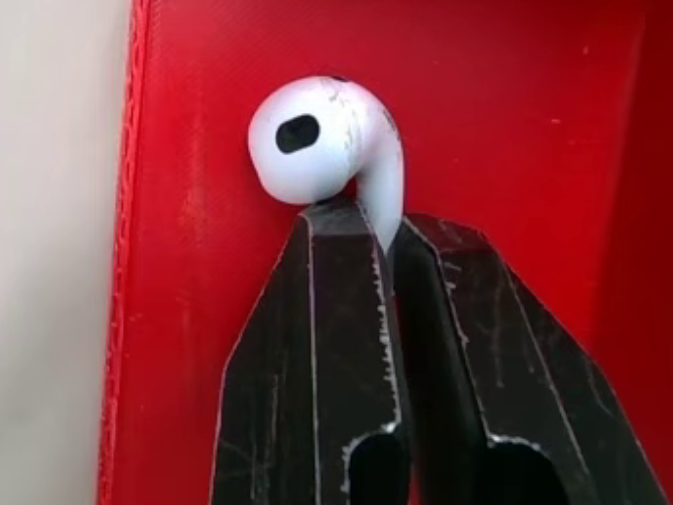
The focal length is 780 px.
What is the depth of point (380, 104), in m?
0.098
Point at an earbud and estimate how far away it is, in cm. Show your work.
Location: (321, 132)
Endpoints: (257, 113), (402, 182)
Apparent size = sqrt((402 - 257)^2 + (182 - 113)^2) = 161 px
Physical size: about 2.0 cm
Depth = focal length * physical size / apparent size = 780 * 2.0 / 161 = 9.7 cm
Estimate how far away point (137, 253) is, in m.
0.103
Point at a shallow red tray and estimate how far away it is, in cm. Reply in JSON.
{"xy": [578, 30], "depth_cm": 10.8}
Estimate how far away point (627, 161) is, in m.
0.110
